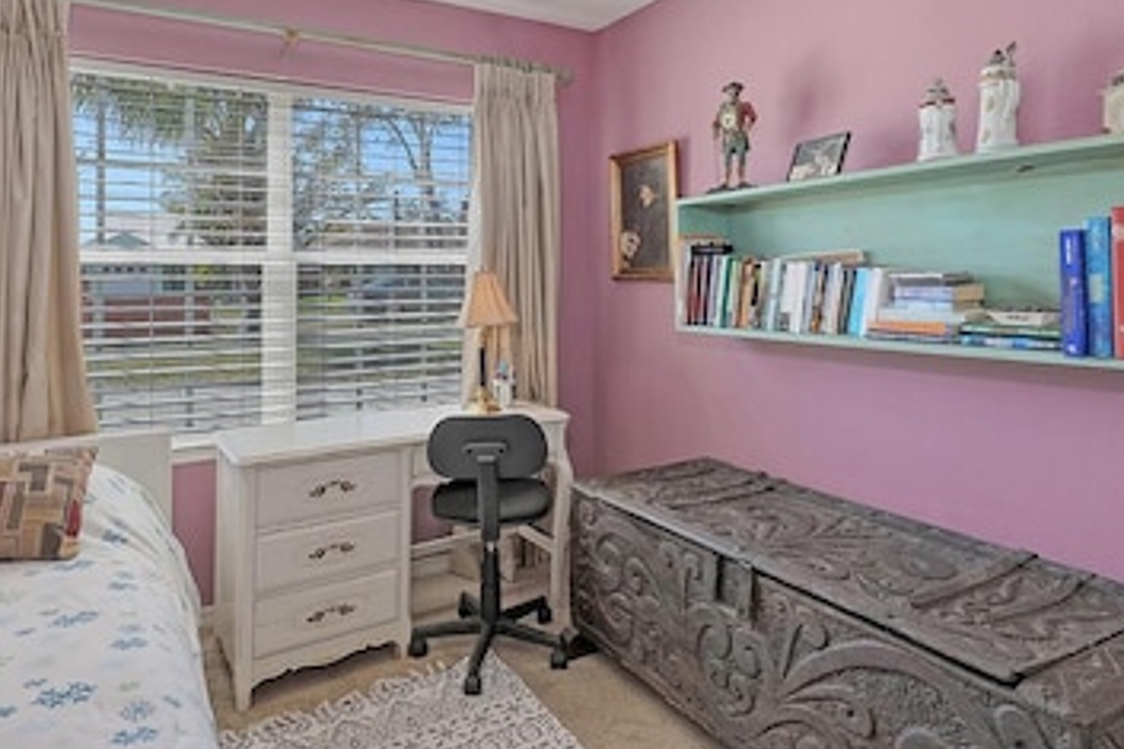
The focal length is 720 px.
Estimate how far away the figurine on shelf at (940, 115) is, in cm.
183.8
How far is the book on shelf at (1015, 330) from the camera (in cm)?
169.6
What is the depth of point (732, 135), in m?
2.49
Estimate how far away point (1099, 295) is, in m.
1.50
